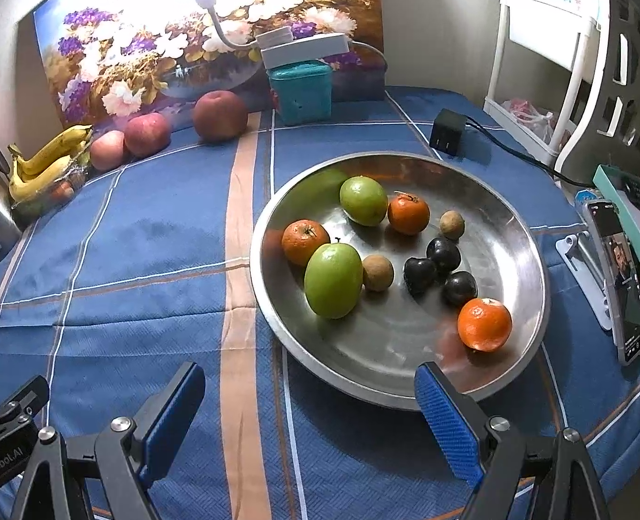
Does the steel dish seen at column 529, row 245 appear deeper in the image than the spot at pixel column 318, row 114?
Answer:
no
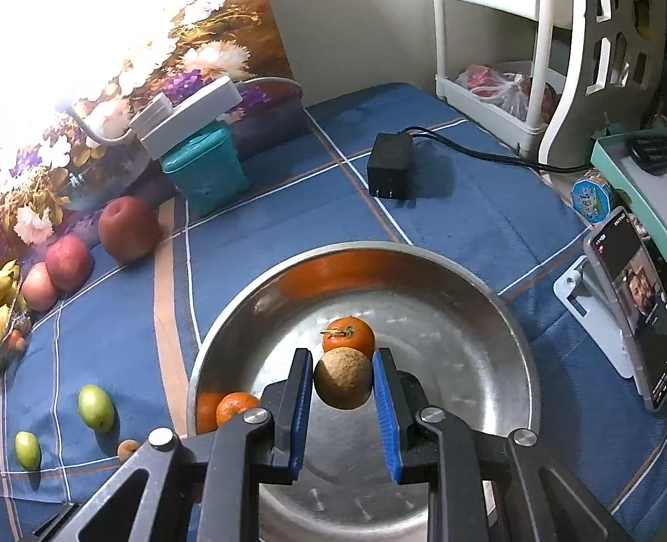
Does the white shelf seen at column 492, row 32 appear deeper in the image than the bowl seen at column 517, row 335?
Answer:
yes
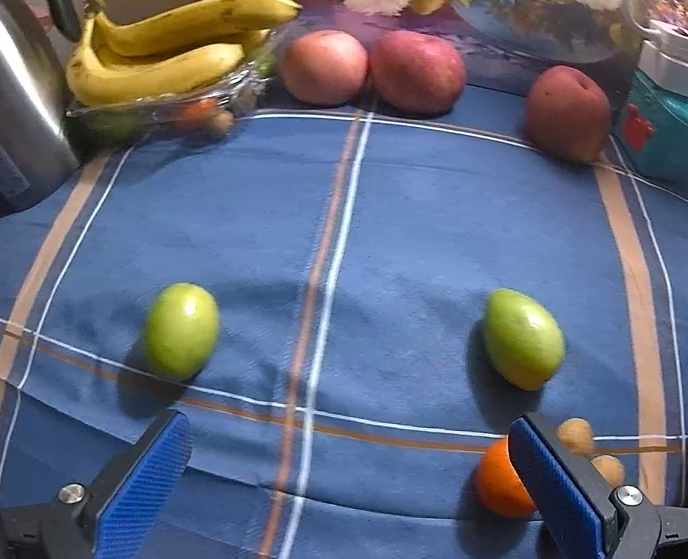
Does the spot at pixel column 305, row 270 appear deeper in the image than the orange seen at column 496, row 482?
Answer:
yes
